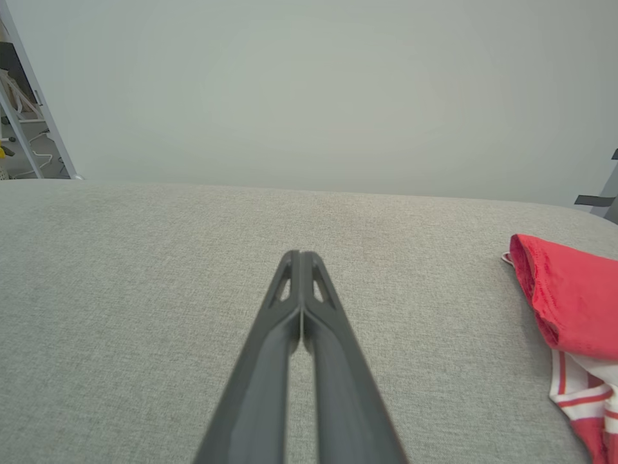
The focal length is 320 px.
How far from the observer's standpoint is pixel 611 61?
1.570ft

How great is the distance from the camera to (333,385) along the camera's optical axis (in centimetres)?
6.3

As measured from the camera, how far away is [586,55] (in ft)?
1.57

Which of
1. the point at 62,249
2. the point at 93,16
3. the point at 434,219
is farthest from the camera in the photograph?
the point at 93,16

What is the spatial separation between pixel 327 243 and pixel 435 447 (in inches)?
7.80

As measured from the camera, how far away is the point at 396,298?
0.28 meters

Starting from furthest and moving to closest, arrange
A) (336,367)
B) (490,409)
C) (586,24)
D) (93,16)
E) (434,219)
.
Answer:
(93,16), (586,24), (434,219), (490,409), (336,367)

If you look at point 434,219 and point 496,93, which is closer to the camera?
point 434,219

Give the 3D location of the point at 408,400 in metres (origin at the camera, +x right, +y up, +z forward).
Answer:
(0.063, -0.108, 0.206)

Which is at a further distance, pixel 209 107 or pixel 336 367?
pixel 209 107

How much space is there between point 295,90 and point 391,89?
17.1 cm

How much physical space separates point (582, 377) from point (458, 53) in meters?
0.48

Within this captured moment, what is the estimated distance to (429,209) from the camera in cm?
41.9

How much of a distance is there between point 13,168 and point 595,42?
2144 millimetres

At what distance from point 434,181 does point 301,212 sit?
1.164ft

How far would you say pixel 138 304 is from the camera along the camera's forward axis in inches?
10.35

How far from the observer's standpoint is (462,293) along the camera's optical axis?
11.16 inches

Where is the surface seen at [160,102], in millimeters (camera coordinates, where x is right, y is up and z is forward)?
(-309, 269, 637)

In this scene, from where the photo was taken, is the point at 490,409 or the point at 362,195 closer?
the point at 490,409

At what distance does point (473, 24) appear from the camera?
481mm

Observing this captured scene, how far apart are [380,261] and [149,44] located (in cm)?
59.4

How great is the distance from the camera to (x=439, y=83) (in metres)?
0.54

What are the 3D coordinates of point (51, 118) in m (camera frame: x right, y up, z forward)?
(-0.614, 0.272, 0.702)
